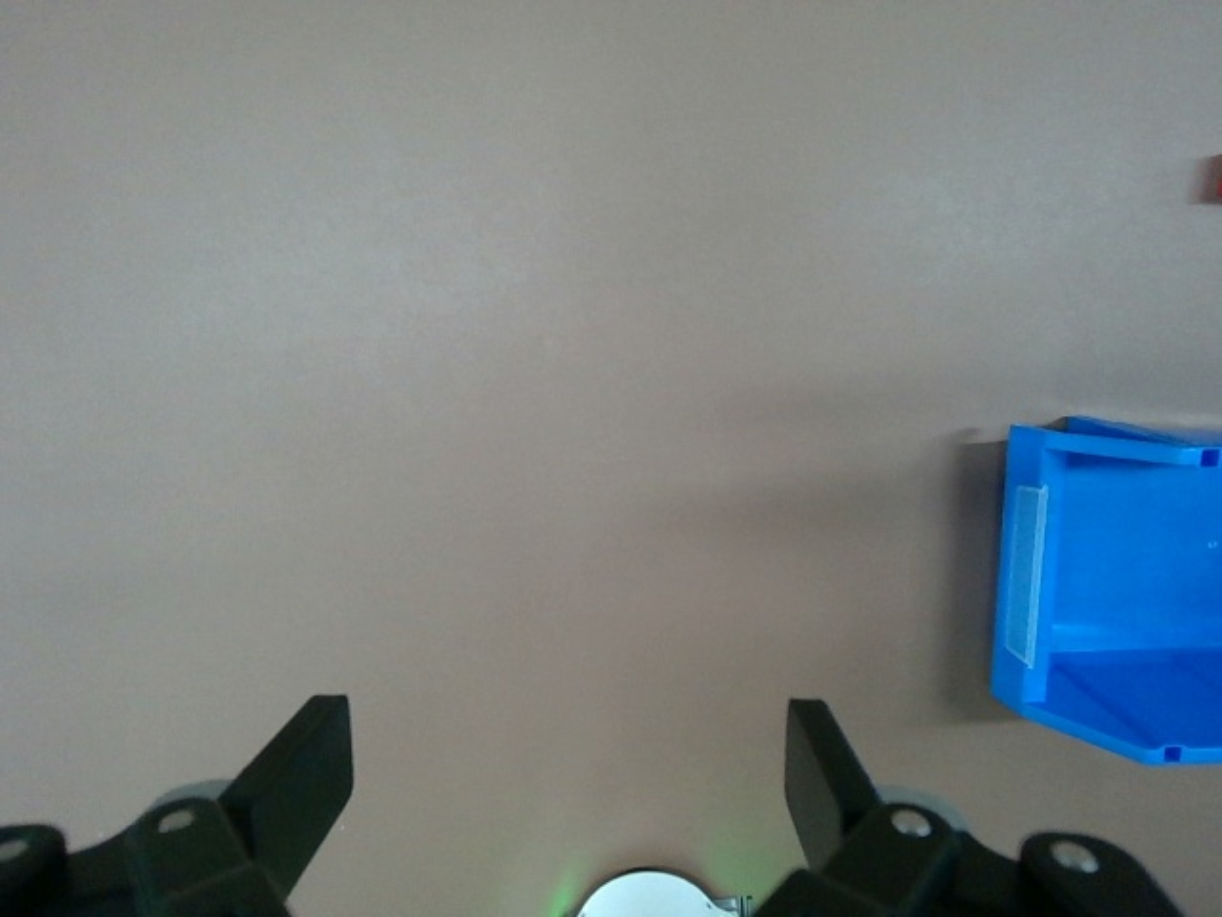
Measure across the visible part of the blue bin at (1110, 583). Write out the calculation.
True size ≈ 25.9 cm
Edges: (1106, 421), (1106, 747)
Size in pixels = 747 - 421 = 326 px
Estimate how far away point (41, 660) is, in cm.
68.8
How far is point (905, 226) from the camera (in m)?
0.616
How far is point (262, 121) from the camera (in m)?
0.601
